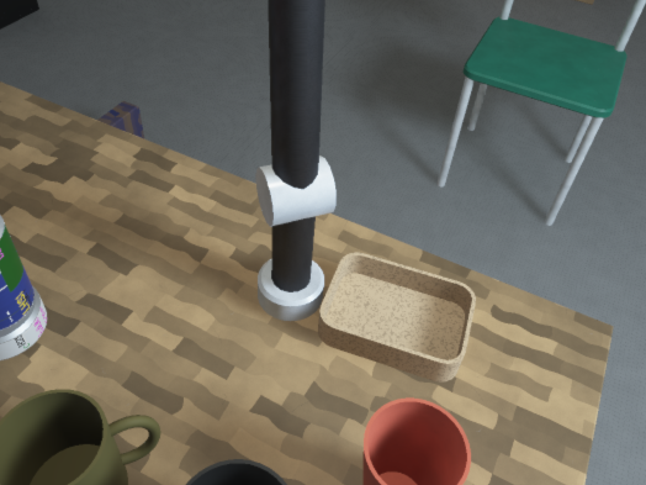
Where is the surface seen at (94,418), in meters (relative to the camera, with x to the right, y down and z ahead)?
(-0.192, 0.148, 0.510)

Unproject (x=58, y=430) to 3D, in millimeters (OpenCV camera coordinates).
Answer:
(-229, 162, 526)

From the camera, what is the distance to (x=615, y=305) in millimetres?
1785

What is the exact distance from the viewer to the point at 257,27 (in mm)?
2780

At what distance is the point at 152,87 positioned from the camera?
2392mm

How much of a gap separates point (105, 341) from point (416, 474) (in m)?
0.34

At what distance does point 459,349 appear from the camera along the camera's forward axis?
25.38 inches

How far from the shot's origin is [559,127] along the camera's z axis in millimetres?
2390

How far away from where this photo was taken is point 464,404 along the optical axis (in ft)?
2.01

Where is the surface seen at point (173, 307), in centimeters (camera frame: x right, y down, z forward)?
(-16.6, 7.2, 67.0)

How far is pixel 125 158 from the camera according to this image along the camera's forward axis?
2.740 feet

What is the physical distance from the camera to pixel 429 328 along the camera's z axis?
0.67m

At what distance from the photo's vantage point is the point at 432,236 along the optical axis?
1928mm
